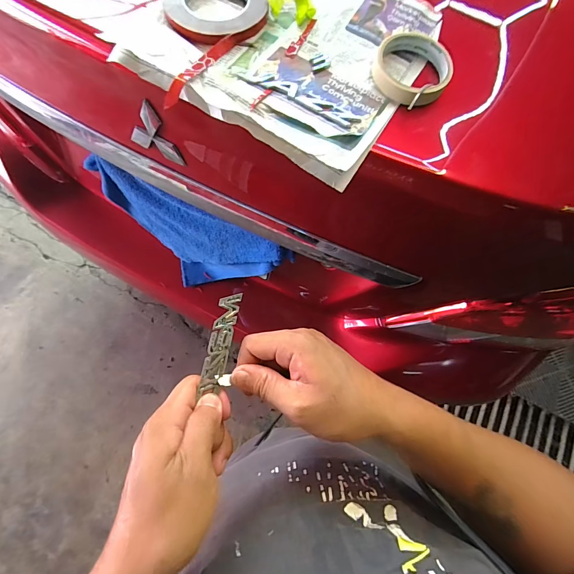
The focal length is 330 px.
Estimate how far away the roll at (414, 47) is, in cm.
39.4
